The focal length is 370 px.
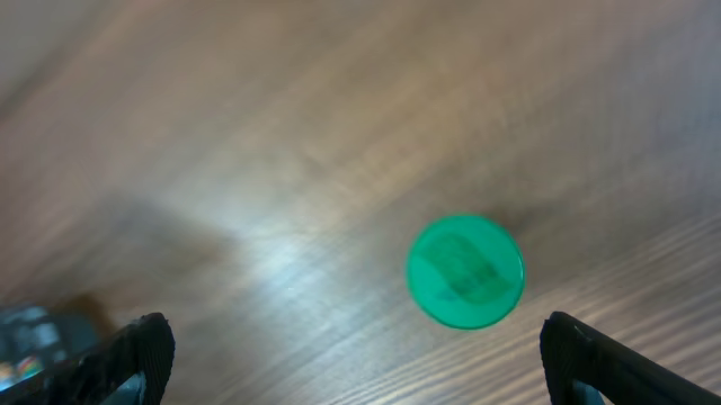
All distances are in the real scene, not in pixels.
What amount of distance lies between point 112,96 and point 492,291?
0.478 meters

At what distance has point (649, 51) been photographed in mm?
264

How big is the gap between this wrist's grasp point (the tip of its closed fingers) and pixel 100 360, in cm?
5.6

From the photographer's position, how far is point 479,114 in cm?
29.8

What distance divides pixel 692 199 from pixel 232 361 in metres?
0.396

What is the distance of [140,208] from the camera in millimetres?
407

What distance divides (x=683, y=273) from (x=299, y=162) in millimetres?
308

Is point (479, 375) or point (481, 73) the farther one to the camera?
point (481, 73)

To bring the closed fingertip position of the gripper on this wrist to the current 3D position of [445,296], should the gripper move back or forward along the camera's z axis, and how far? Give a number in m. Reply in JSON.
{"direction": "forward", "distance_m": 0.118}

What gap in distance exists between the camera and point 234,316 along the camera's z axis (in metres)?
0.353

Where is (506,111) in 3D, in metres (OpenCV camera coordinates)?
(0.116, -0.073, 0.292)

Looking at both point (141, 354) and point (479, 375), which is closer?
point (141, 354)

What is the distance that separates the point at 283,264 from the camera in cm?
34.2

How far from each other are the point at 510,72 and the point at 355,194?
0.163 metres

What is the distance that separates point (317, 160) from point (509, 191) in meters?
0.170

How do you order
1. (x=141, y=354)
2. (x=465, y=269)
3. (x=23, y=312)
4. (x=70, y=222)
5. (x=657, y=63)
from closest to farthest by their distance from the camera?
1. (x=141, y=354)
2. (x=465, y=269)
3. (x=657, y=63)
4. (x=23, y=312)
5. (x=70, y=222)

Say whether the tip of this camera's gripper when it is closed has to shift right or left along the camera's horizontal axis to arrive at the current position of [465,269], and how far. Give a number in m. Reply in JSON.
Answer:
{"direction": "right", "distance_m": 0.061}

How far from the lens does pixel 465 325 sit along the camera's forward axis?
8.19 inches

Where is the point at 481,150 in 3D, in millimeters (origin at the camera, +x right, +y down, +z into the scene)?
(97, -43, 295)

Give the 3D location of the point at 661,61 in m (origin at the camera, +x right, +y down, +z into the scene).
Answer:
(0.217, -0.103, 0.261)

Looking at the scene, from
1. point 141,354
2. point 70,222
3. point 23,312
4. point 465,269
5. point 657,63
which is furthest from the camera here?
point 70,222

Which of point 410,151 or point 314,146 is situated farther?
point 314,146

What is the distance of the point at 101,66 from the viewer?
450 millimetres

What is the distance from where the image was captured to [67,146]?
45.7 centimetres

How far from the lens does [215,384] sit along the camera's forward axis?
35.2 cm

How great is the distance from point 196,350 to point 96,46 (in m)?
0.396

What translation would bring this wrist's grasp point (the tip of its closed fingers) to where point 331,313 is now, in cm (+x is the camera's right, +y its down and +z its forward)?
(-2.5, 6.3, 22.7)
